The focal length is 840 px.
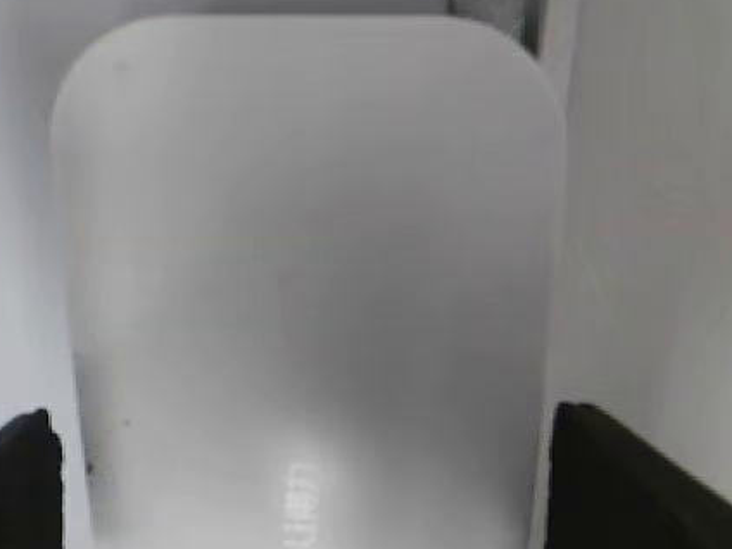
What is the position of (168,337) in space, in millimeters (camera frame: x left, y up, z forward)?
(27, -9, 114)

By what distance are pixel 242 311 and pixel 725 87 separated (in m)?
0.087

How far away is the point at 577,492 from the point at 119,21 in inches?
3.85

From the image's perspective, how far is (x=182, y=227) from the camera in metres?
0.109

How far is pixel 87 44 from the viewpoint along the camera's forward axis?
0.445 feet

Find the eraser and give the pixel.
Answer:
(306, 406)

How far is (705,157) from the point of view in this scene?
14.6 cm

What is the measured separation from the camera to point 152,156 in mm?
107

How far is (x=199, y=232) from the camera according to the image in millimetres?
109

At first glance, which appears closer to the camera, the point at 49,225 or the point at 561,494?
the point at 561,494

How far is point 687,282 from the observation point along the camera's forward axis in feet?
0.509

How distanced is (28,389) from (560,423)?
10.2 cm

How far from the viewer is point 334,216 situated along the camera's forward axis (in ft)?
0.358

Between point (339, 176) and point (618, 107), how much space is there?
0.059 metres

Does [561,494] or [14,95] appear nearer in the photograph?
[561,494]

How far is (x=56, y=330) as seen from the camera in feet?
0.510

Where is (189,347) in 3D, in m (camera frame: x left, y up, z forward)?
(0.024, -0.010, 0.114)

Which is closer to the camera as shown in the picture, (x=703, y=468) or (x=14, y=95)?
(x=14, y=95)
